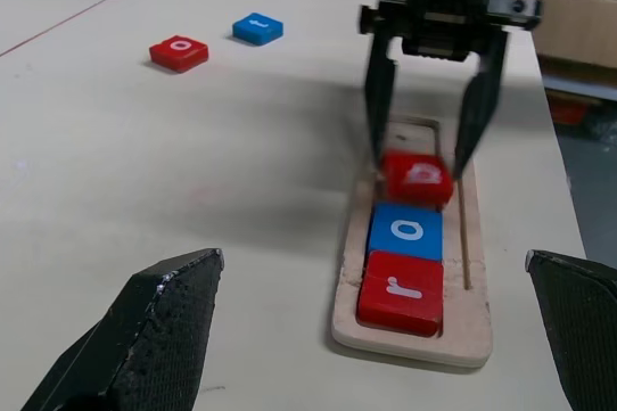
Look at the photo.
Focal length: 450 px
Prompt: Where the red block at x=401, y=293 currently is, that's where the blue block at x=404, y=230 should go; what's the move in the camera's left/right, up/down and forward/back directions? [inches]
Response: left: 0.2 inches, down: 1.0 inches, back: 1.0 inches

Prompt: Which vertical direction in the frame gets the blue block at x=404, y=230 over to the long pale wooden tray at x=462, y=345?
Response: down

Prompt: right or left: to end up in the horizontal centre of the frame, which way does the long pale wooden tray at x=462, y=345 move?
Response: left

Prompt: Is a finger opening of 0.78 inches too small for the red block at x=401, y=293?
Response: yes

